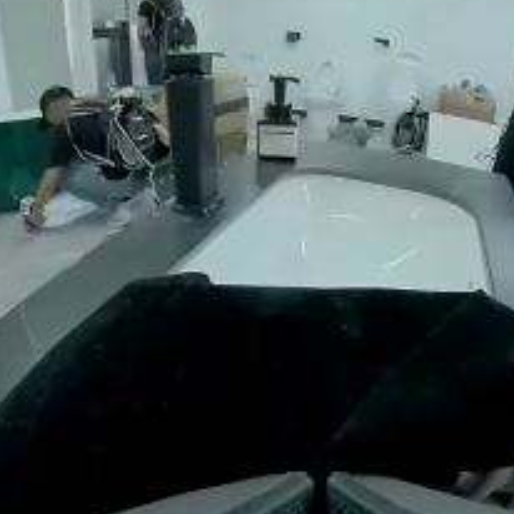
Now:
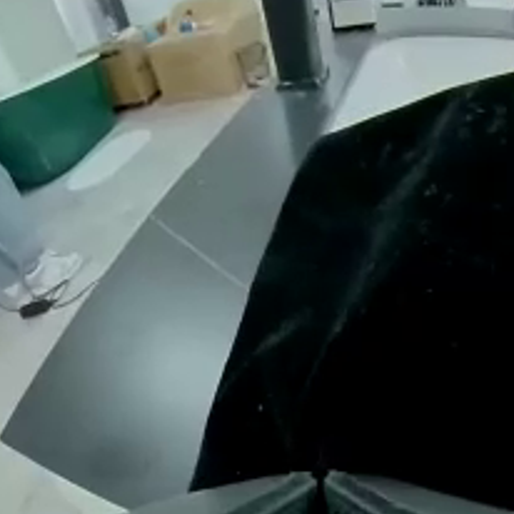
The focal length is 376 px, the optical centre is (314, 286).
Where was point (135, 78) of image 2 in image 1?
hidden
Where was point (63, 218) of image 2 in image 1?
[11, 251]
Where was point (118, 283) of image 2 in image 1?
out of view
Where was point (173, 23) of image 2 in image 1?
hidden
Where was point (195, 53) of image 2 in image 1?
hidden
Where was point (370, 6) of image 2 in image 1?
[296, 140]
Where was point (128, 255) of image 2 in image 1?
out of view
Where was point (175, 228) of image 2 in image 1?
[31, 321]
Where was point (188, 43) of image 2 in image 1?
hidden
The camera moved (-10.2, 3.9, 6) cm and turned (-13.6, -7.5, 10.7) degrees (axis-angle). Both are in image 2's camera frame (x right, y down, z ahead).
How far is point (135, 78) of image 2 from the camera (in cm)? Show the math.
Same point in image 1: hidden, so can't triangulate
Depth by eye ≈ 237.3 cm
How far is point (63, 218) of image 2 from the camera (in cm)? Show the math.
Same point in image 1: (11, 251)
Lens distortion: too large to triangulate
Depth by eye ≈ 174.5 cm
